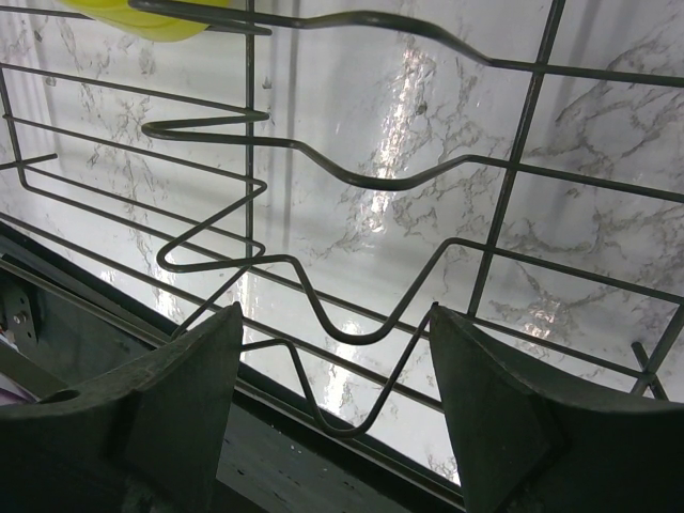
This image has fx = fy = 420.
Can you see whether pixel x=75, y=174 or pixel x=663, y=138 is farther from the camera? Pixel x=75, y=174
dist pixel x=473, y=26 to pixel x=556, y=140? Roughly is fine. 50 mm
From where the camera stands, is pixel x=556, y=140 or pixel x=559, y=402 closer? Pixel x=559, y=402
